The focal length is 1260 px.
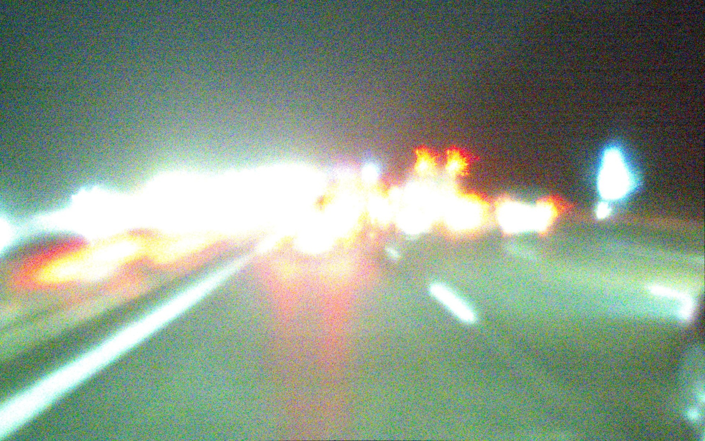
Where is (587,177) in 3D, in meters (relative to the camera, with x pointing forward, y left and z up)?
(65.72, -12.40, 2.01)

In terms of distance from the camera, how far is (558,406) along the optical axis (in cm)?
943

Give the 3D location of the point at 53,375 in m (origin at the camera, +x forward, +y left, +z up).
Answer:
(10.68, 2.52, -1.34)

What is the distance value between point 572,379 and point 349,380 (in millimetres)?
1928

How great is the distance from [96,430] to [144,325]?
662 centimetres

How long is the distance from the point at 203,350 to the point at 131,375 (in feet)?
5.48

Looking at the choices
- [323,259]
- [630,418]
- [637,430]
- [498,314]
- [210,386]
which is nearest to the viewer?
[637,430]

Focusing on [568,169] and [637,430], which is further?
[568,169]

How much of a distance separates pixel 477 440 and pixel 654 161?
194ft

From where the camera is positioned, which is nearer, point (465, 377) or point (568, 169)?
point (465, 377)

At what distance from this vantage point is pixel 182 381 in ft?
35.4

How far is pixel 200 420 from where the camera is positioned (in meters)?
8.71

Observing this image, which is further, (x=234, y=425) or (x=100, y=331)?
(x=100, y=331)

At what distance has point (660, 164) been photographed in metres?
65.0

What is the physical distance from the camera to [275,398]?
31.4ft

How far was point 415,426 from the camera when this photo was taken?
8.58 meters

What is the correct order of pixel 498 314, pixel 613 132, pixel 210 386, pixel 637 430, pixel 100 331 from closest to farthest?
pixel 637 430, pixel 210 386, pixel 100 331, pixel 498 314, pixel 613 132

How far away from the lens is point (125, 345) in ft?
42.9

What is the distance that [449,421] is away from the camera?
8.84 metres

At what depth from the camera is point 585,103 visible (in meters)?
65.3

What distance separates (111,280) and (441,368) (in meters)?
19.2

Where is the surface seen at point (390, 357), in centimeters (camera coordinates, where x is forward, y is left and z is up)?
(1237, -40, -138)

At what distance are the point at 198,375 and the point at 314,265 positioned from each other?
18.5m
